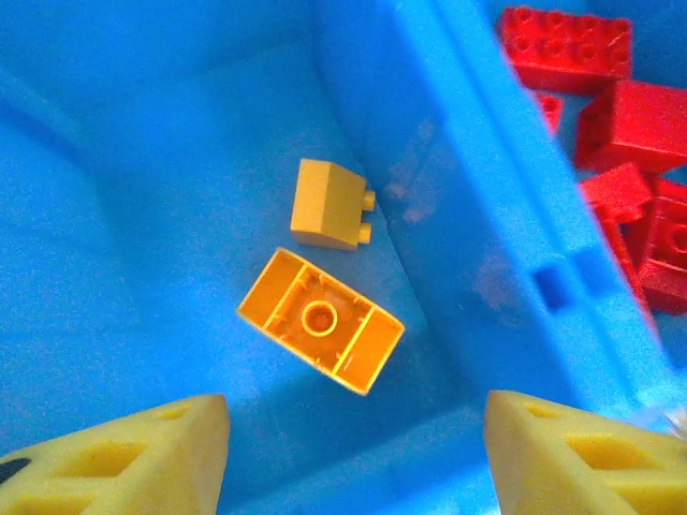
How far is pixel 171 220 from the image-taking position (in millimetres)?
206

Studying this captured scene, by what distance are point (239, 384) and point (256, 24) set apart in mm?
170

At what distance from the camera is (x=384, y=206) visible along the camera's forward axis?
197 mm

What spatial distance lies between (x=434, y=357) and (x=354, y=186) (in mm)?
88

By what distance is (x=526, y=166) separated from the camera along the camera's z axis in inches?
3.90

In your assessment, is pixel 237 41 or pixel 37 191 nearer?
pixel 37 191

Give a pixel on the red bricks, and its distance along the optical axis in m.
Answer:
[628,113], 0.186 m

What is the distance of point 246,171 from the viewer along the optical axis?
211mm

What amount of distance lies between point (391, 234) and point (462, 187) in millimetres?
97

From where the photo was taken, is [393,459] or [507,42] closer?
[393,459]

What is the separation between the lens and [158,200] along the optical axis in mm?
208

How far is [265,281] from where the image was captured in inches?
6.68

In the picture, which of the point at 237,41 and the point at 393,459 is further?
the point at 237,41

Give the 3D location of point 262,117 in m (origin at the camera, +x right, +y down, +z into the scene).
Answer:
(-0.044, -0.072, 0.215)

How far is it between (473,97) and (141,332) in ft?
0.564

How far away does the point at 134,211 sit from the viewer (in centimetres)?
20.6

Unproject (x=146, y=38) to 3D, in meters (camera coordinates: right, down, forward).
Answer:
(-0.089, -0.097, 0.183)

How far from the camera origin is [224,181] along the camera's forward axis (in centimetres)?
21.0
